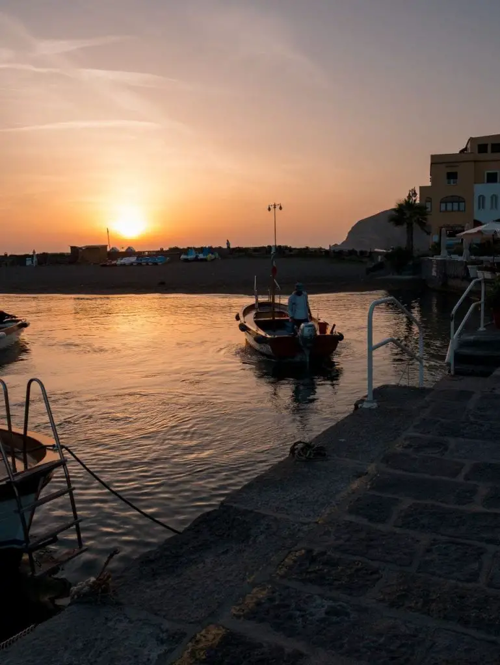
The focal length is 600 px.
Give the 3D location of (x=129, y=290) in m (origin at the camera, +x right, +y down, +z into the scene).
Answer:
(-11.00, -3.84, 54.56)

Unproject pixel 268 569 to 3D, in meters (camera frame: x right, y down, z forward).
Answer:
(0.12, 1.48, 3.74)

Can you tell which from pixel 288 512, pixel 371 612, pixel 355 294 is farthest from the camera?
pixel 355 294

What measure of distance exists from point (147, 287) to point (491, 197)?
3474 centimetres

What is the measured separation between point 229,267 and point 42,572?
6249cm

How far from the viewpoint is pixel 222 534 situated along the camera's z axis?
4.50 metres

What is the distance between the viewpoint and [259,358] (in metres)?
20.9

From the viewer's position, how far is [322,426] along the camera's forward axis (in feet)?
41.7

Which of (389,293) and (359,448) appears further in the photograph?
(389,293)

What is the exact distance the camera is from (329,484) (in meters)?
5.07

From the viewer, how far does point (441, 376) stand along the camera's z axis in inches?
655

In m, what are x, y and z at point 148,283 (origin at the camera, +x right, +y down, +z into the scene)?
(-9.86, -4.77, 58.00)

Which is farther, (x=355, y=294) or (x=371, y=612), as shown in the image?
(x=355, y=294)

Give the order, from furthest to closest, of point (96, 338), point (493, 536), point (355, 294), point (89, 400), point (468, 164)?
1. point (468, 164)
2. point (355, 294)
3. point (96, 338)
4. point (89, 400)
5. point (493, 536)

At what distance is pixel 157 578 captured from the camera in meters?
3.93

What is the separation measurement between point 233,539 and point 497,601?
73.1 inches

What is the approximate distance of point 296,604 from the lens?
3281 mm

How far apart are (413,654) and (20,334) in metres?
25.4

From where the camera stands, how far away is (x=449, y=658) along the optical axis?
2.82 metres

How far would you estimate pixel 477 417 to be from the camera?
6.26 meters

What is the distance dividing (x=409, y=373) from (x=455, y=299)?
24.0 metres

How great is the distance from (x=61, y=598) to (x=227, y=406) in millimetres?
8431

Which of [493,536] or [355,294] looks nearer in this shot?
[493,536]
